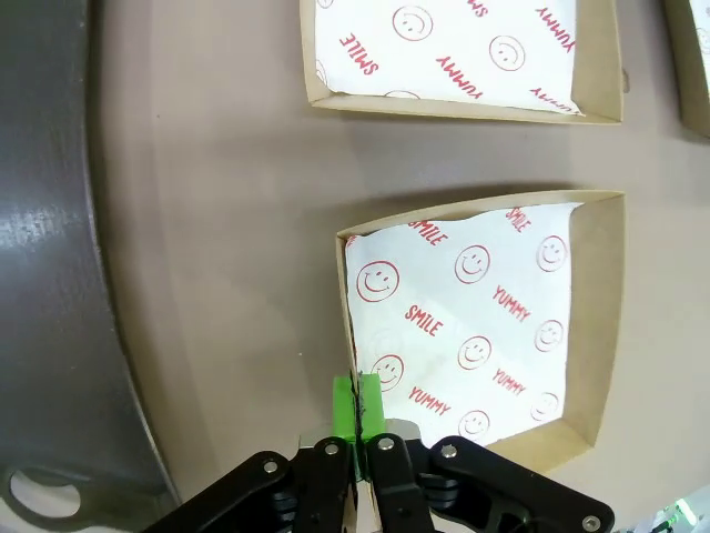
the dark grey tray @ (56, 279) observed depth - 172 mm
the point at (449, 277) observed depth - 180 mm
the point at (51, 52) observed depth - 141 mm
